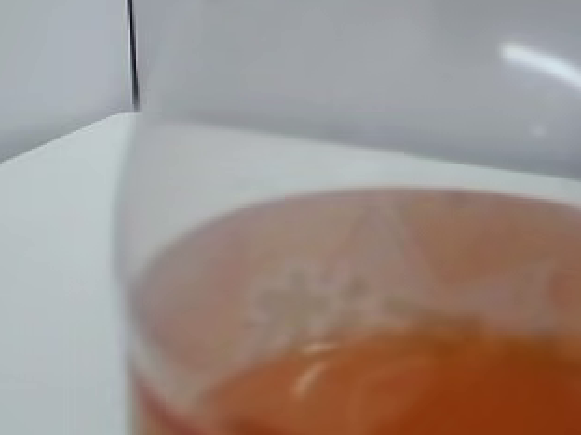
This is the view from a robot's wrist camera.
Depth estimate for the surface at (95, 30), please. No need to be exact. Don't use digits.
Twenty-eight inches.

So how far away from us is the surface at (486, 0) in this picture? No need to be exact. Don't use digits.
Twenty-three inches.

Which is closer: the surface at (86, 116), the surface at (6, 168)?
The surface at (6, 168).

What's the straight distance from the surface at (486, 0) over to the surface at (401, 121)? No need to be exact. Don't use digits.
Four inches.

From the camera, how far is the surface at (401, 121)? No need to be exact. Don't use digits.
Twenty-three inches.

